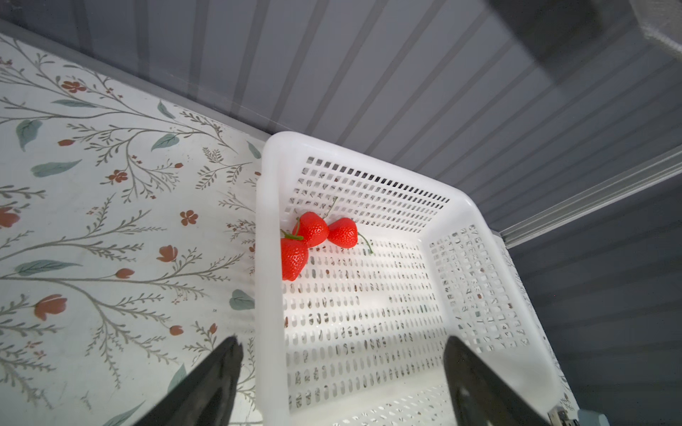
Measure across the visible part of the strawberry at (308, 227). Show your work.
True size: about 3.8 cm
Opposite edges: (299, 219), (324, 240)
Size in the image = sqrt((324 - 299)^2 + (240 - 219)^2) = 33 px
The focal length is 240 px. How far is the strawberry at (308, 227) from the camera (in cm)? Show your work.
Depth = focal length * true size / size in the image = 240 * 3.8 / 33 = 27.6 cm
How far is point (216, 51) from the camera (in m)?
0.299
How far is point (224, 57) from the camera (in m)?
0.304
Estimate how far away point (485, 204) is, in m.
0.596
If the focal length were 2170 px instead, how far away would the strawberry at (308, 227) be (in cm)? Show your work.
Depth = focal length * true size / size in the image = 2170 * 3.8 / 33 = 249.9 cm
